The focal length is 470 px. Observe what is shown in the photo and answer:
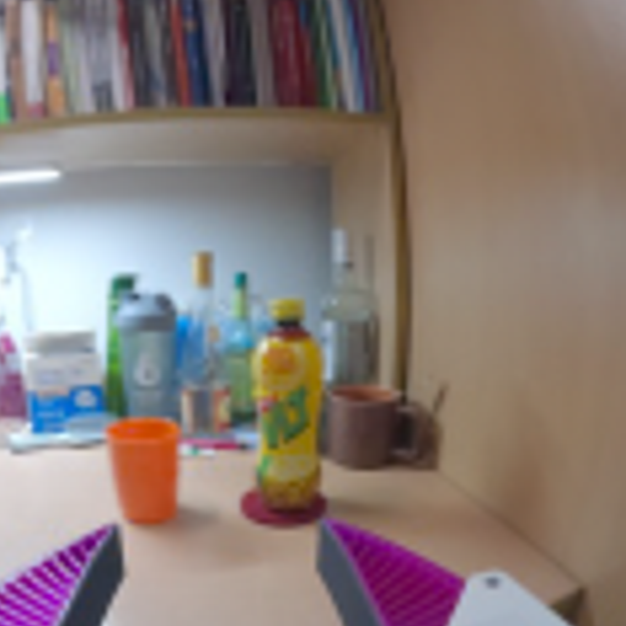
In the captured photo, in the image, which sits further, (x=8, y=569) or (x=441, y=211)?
(x=441, y=211)

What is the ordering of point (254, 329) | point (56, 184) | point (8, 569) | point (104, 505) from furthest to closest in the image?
1. point (56, 184)
2. point (254, 329)
3. point (104, 505)
4. point (8, 569)

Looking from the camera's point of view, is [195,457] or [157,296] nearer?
[195,457]

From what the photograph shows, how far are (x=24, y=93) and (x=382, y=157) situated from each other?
52.9 cm

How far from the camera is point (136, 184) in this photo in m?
0.88

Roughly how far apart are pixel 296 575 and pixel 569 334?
1.042ft

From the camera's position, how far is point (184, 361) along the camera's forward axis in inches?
26.89

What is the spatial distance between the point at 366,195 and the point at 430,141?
17.8cm

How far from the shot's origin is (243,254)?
0.95 metres

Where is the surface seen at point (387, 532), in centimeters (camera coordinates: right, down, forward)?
(8.3, 21.5, 42.9)

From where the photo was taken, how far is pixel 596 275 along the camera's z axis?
1.121 ft

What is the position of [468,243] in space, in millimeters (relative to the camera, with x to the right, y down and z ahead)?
(184, -82, 523)

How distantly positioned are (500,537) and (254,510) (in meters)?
0.26

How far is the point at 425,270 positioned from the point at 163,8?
0.55 m

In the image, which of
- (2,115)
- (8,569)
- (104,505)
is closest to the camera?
(8,569)

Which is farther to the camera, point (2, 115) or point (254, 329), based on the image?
point (254, 329)

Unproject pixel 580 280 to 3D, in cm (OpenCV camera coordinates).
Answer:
(23.9, -3.2, 36.0)

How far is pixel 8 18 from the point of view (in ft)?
1.61

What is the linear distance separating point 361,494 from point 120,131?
0.56 meters

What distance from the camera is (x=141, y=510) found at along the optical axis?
1.343 ft

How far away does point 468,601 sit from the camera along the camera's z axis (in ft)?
0.29

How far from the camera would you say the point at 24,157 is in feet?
1.97

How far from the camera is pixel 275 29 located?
24.87 inches
